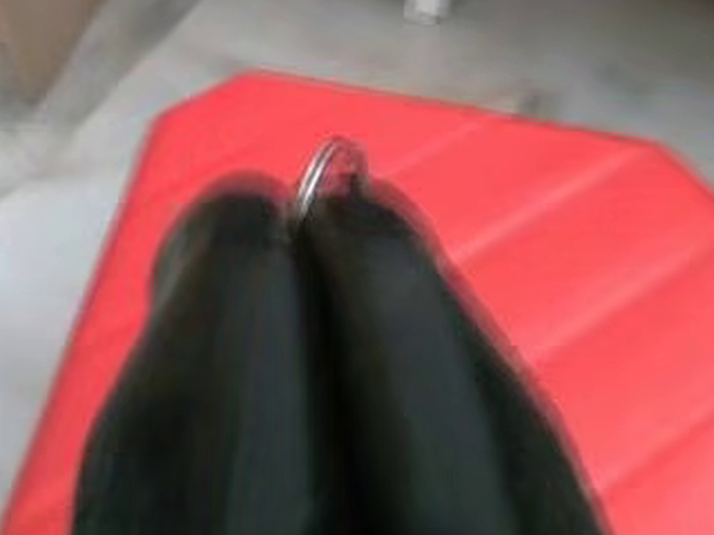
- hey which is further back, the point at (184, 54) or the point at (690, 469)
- Seen from the camera, of the point at (184, 54) and the point at (690, 469) the further one is the point at (184, 54).
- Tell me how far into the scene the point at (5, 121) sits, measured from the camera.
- The z-distance from the camera to the point at (5, 121) is 0.909 m.
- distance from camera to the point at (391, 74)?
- From the lens, the point at (391, 74) is about 0.966 m away.
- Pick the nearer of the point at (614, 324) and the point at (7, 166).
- Of the point at (614, 324) and the point at (7, 166), the shallower in depth is the point at (614, 324).
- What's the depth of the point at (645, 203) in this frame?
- The camera's distance to the point at (645, 203) comes out to 0.391 m.
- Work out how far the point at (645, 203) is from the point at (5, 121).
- The real-world distance between the point at (645, 203) and the point at (5, 121) is approximately 0.726 m.
